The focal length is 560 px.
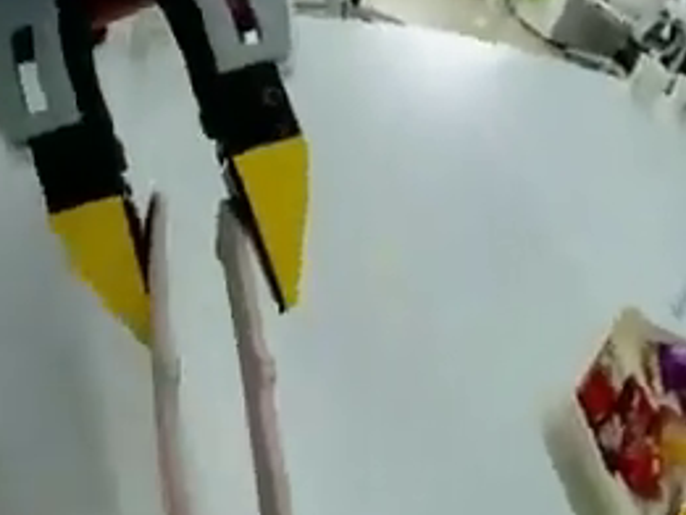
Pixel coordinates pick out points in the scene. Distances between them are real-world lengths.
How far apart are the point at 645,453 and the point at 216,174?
31.6 cm

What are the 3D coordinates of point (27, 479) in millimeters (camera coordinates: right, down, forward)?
(-146, 97, 212)

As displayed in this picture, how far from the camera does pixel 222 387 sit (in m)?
0.265

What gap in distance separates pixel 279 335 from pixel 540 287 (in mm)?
185

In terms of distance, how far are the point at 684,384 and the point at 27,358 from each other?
38.8 cm

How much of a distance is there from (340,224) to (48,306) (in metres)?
0.183

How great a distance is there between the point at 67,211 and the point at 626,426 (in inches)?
11.74

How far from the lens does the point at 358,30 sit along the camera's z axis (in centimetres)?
55.3

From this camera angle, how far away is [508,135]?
1.577 feet

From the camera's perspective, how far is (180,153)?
1.219 ft

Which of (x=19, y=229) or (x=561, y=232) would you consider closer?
(x=19, y=229)

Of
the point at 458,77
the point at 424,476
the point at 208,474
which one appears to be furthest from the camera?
the point at 458,77

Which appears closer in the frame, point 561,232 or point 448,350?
point 448,350

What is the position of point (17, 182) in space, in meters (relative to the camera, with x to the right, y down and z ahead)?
(-0.214, -0.063, 0.330)

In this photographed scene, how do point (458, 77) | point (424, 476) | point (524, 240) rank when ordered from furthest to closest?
point (458, 77)
point (524, 240)
point (424, 476)

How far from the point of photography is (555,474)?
27.8cm

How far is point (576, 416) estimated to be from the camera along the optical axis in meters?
0.289

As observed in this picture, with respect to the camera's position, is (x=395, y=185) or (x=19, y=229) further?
(x=395, y=185)

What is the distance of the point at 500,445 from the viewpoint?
0.921 feet

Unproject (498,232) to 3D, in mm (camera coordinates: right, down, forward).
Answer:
(110, -22, 390)

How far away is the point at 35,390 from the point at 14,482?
5.0 centimetres

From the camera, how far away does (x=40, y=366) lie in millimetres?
250

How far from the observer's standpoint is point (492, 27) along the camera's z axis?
264.7cm
